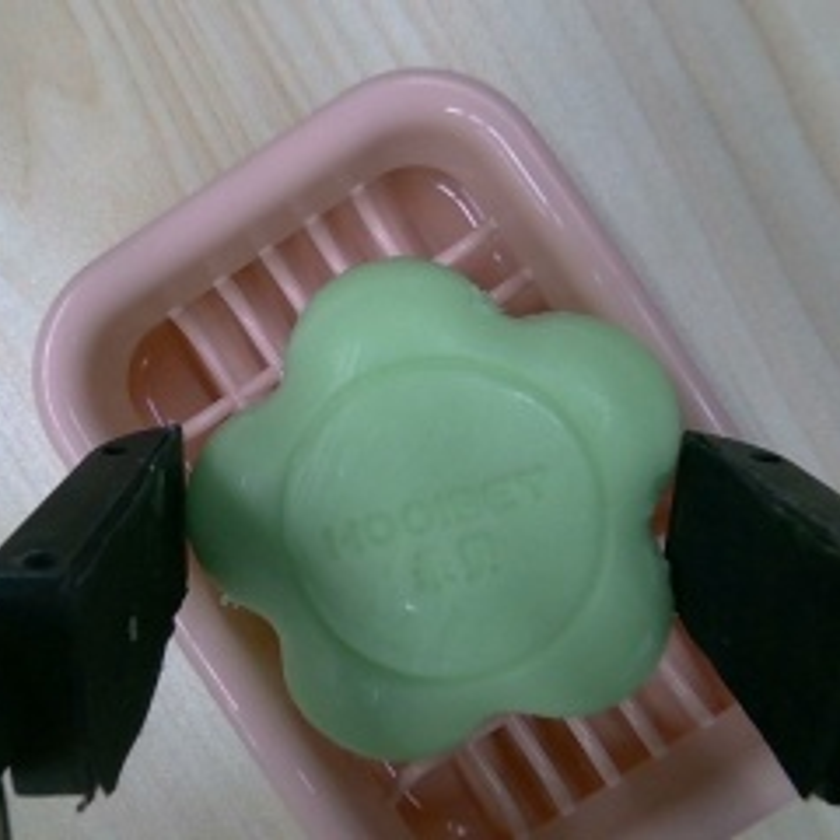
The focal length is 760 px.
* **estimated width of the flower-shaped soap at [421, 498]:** 5 cm.
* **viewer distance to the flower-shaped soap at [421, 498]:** 8 cm.
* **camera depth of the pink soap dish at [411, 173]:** 12 cm.
